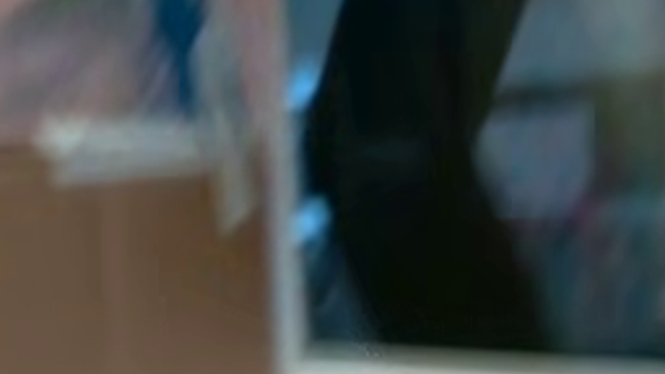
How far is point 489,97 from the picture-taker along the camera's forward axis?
0.765 m

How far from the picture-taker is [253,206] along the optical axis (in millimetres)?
825

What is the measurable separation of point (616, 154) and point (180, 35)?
1.278ft

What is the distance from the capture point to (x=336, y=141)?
2.756 feet

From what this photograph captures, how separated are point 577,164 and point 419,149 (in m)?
0.148

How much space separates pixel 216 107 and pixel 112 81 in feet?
0.383

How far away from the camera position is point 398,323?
0.816 meters

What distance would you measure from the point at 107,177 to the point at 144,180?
0.038 metres

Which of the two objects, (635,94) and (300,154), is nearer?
(635,94)

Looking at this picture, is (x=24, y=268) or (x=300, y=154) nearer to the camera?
(x=24, y=268)

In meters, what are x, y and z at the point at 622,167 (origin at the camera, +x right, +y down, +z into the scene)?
(0.245, -0.016, 0.714)

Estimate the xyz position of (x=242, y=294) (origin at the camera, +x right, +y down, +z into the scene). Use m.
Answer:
(-0.085, 0.104, 0.804)

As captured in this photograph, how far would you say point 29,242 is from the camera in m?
0.620

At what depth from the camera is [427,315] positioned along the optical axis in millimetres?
802

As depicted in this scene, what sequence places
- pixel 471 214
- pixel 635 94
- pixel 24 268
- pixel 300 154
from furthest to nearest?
1. pixel 300 154
2. pixel 471 214
3. pixel 635 94
4. pixel 24 268

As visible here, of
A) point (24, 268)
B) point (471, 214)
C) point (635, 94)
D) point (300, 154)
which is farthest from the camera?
point (300, 154)

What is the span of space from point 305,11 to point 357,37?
64mm

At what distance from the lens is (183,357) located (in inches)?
28.97

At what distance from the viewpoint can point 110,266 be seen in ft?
2.224

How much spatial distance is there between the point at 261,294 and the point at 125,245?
0.579ft

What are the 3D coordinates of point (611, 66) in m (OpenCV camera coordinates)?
(0.234, -0.100, 0.714)

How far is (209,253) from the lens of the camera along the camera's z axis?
30.32 inches
